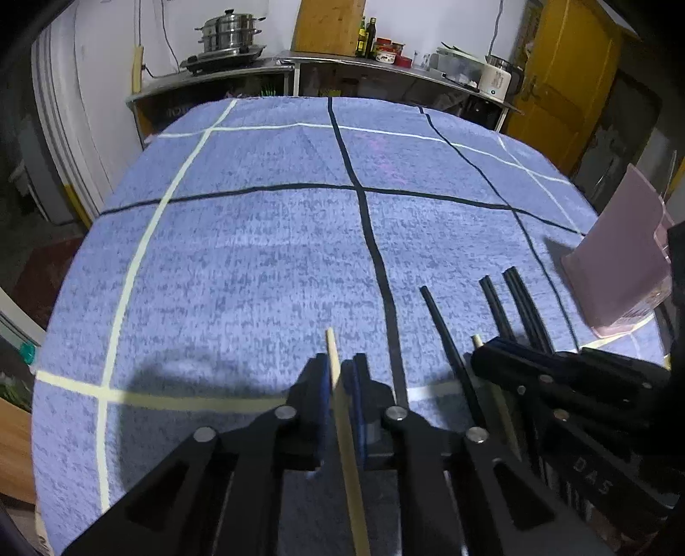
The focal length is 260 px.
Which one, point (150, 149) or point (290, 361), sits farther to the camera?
point (150, 149)

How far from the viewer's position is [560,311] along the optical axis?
0.163 metres

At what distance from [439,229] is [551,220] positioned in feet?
0.668

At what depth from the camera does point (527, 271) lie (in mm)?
181

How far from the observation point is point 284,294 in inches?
5.63

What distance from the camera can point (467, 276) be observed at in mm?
169

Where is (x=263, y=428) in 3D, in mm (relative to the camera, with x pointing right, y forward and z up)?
(-23, 72, -41)

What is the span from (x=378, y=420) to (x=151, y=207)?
223 mm

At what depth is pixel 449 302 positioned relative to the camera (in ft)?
0.508

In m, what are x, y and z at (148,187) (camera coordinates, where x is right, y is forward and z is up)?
(-0.178, 0.185, 0.100)

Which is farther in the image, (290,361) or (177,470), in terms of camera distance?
(290,361)

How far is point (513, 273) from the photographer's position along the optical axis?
17.6cm

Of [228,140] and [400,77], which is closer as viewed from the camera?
[228,140]

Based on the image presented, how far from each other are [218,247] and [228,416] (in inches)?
4.05

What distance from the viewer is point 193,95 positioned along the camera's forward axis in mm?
793

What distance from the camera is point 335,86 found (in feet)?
3.430

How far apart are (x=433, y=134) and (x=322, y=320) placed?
0.336 metres
